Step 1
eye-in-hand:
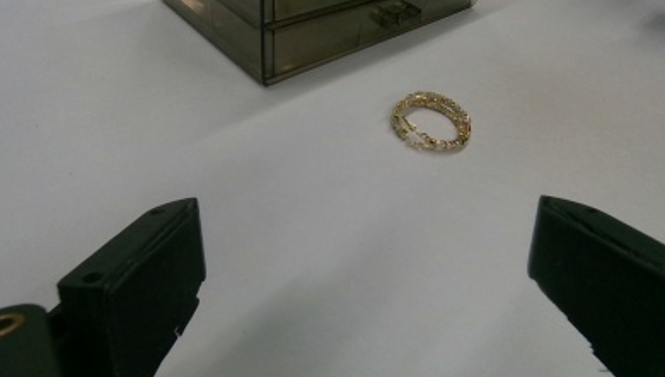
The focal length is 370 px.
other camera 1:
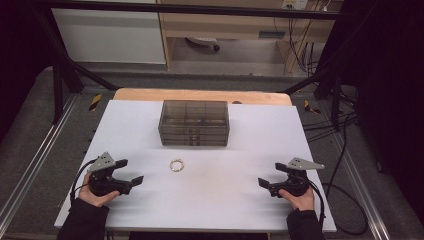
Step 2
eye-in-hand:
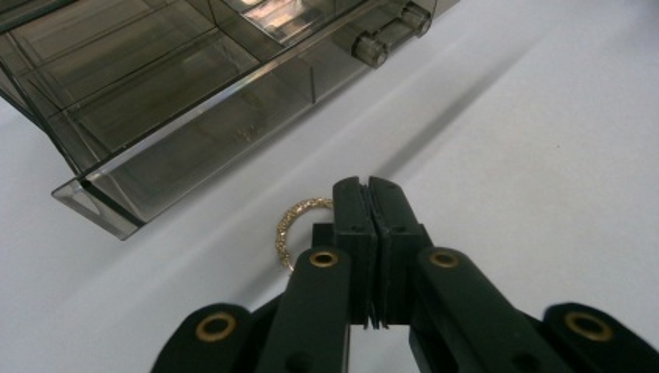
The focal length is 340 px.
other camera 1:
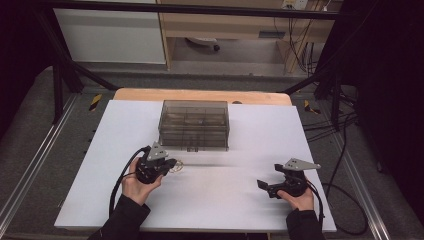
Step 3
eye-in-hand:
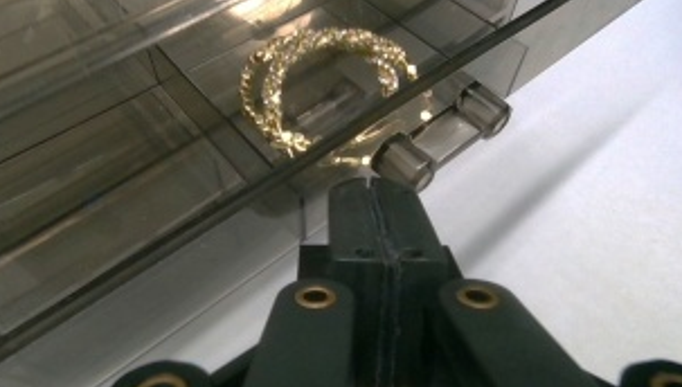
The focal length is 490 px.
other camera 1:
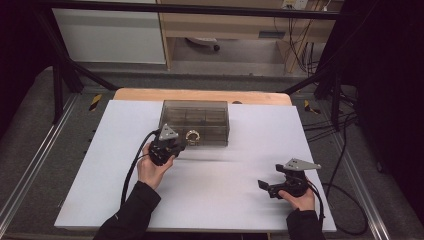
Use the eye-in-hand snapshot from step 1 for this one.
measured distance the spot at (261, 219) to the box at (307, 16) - 12 cm
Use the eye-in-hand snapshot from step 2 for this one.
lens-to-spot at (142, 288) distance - 17 cm
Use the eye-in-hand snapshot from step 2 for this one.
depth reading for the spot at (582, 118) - 21 cm
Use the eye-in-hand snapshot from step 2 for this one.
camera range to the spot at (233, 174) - 20 cm
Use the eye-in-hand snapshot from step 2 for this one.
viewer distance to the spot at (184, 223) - 18 cm
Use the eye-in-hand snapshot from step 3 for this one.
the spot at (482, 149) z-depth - 22 cm
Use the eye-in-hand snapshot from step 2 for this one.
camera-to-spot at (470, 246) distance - 17 cm
